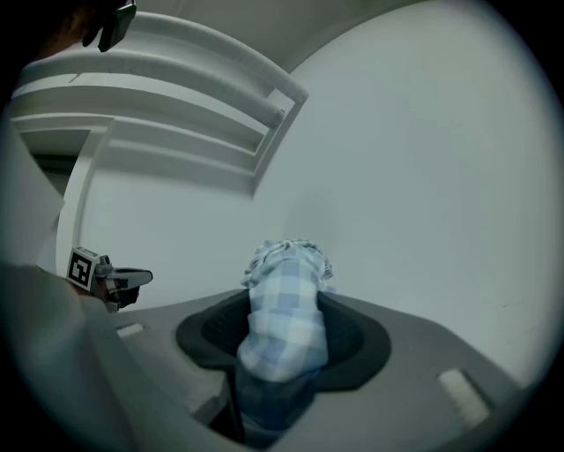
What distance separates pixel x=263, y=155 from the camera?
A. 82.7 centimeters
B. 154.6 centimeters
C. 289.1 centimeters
A
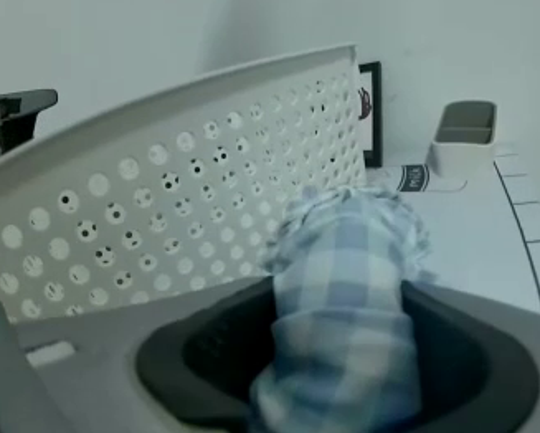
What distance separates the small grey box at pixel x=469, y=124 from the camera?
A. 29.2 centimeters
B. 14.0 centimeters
A
